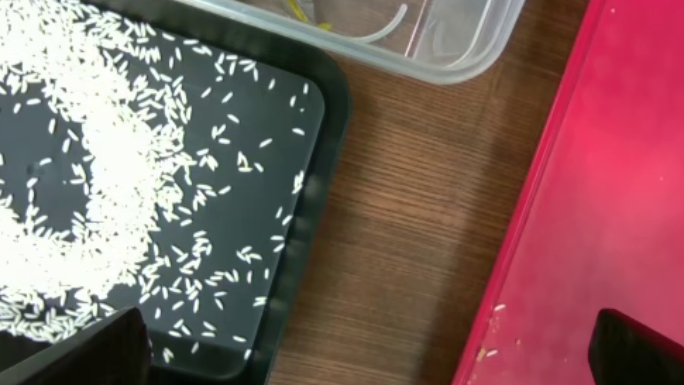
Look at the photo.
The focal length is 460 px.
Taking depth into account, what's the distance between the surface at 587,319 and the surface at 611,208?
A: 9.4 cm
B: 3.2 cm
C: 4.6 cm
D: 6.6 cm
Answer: D
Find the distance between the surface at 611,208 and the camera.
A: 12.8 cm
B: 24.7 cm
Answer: B
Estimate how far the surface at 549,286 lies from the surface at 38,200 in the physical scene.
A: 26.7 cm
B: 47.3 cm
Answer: A
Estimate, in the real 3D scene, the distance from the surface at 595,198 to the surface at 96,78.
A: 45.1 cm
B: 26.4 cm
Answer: B
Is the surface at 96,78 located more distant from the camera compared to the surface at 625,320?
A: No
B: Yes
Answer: B
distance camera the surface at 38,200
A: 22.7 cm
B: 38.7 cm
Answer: A
